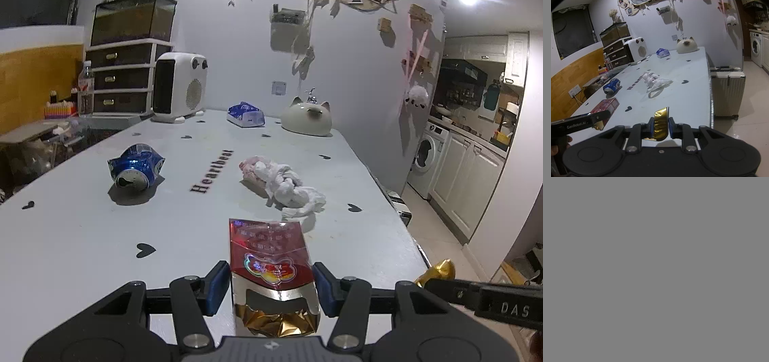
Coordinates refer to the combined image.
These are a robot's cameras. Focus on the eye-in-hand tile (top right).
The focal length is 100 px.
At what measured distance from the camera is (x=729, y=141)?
0.056 metres

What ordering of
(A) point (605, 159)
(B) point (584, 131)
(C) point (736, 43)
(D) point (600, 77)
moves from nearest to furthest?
(A) point (605, 159)
(B) point (584, 131)
(C) point (736, 43)
(D) point (600, 77)

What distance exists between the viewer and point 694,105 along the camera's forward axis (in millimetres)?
254

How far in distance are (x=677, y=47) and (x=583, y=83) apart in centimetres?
111.5

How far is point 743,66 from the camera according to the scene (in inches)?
30.10

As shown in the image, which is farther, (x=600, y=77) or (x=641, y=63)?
(x=600, y=77)

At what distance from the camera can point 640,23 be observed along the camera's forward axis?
861 mm

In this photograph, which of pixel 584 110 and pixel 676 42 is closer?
pixel 584 110

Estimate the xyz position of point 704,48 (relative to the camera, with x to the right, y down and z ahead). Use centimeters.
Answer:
(35.3, -39.1, 73.8)

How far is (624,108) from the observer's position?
0.332m

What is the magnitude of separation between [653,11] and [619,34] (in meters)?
0.413

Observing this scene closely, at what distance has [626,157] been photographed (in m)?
0.047

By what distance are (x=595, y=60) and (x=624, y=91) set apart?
1.052m

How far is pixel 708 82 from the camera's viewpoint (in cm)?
31.8

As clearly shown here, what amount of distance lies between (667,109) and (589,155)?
11.4cm

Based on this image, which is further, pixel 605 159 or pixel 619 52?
pixel 619 52

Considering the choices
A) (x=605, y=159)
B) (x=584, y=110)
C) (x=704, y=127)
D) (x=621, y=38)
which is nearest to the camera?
(x=605, y=159)

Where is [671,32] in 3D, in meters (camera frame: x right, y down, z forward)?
(0.088, -0.597, 0.842)

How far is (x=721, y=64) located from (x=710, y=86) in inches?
29.14

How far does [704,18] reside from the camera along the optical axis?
25.38 inches

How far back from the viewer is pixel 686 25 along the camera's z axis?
750 mm

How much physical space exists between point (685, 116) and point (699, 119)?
34 millimetres

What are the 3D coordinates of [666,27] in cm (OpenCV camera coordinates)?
(3.9, -64.3, 82.5)
